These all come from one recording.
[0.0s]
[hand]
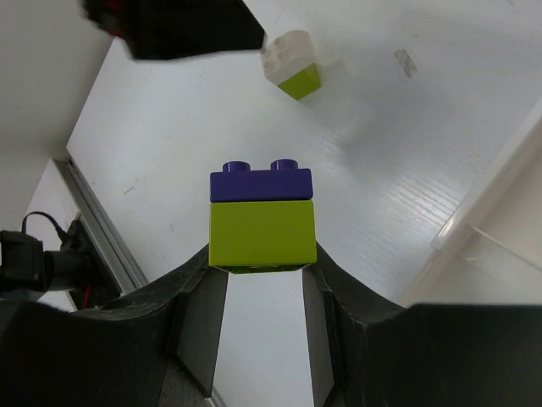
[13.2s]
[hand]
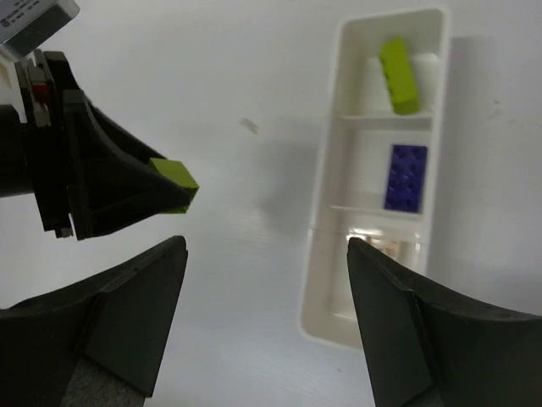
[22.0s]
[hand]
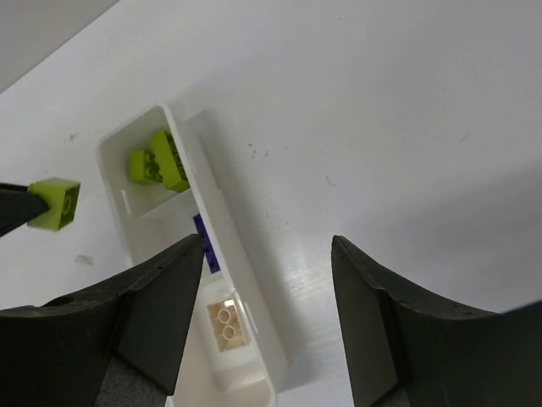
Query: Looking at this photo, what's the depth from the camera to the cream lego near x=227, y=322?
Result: Approx. 311 mm.
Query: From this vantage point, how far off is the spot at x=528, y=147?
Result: Approx. 266 mm.
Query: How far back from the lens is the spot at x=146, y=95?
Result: Approx. 411 mm.
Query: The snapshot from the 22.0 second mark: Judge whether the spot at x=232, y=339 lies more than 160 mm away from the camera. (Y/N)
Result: Y.
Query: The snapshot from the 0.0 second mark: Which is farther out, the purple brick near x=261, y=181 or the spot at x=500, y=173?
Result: The spot at x=500, y=173.
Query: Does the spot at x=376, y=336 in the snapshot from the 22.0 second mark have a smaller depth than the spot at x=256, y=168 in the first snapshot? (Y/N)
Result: Y.
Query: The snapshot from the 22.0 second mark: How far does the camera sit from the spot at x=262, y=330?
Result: Approx. 288 mm.
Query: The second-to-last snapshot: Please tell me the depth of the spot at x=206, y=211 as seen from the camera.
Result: Approx. 417 mm.
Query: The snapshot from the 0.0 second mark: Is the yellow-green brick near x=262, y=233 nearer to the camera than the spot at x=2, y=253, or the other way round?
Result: The yellow-green brick near x=262, y=233.
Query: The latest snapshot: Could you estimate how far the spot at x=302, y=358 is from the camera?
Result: Approx. 306 mm.
